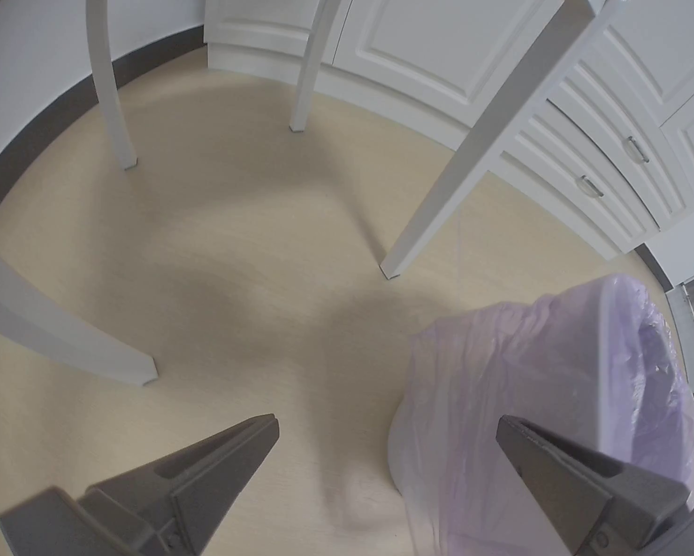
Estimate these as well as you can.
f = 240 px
Query: What is the distance between the spot at <435, 198> and the spot at <320, 484>, measured point to point (inches)? Write numbers in words.
Result: Twelve inches
Query: Quick one: depth of the spot at <198, 146> (inches)? Write numbers in words.
Result: Sixteen inches
Query: the spot at <232, 114> or the spot at <281, 514> nearer to camera
Result: The spot at <281, 514>
Query: Say the depth of the spot at <435, 198>. Measure in inches. Write numbers in words.
Result: Nine inches
